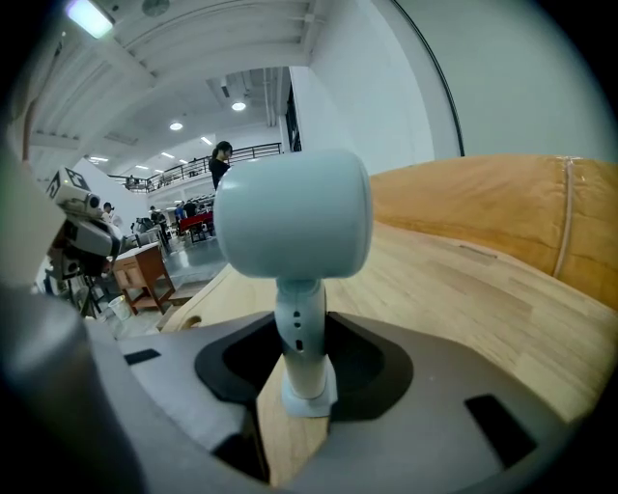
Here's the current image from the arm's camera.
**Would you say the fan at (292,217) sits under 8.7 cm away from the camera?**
Yes.

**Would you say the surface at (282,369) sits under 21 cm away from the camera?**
Yes.

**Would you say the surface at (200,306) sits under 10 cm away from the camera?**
No.

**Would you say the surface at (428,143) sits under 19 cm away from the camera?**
No.

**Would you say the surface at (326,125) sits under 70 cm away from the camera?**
No.

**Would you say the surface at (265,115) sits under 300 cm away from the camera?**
No.

